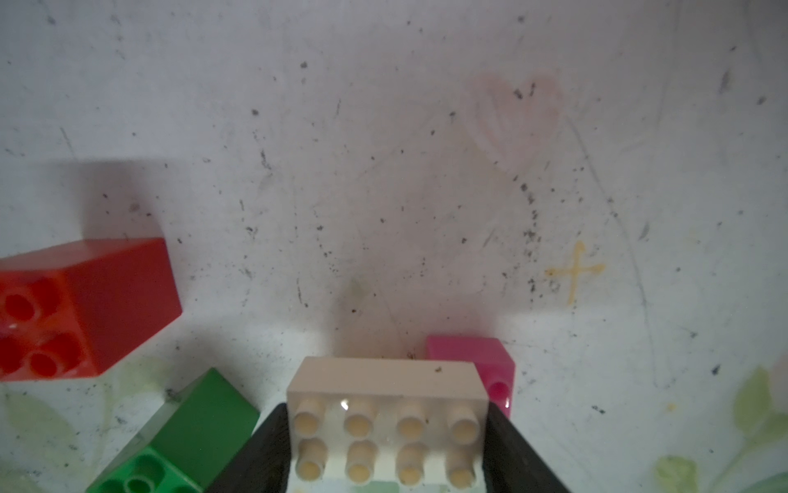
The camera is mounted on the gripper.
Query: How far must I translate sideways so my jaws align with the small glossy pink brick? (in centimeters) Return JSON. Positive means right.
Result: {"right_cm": 3.3}
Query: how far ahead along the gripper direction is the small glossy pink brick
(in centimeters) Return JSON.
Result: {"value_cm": 3.0}
